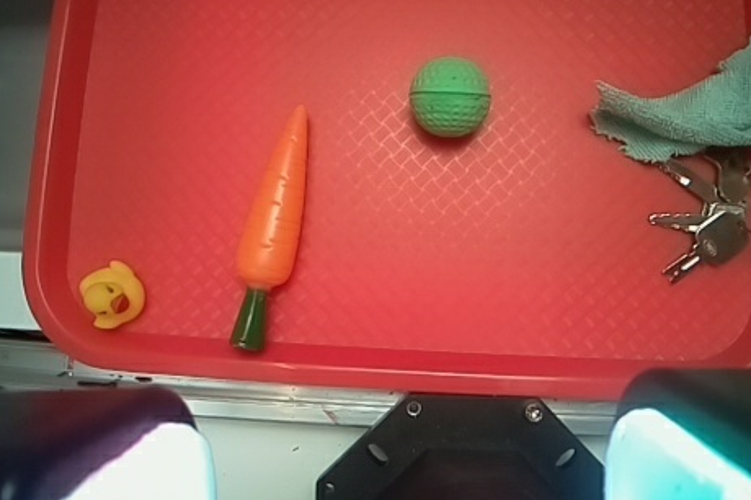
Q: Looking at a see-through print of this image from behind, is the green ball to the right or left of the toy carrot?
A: Left.
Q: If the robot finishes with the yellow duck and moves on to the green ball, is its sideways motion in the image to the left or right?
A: Right.
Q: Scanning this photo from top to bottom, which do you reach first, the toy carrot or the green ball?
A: The green ball.
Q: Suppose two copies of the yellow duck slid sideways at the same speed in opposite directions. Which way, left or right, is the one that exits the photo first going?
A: Left.
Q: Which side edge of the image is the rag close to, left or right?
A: Right.
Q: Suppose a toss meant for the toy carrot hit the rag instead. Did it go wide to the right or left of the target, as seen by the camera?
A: Right.
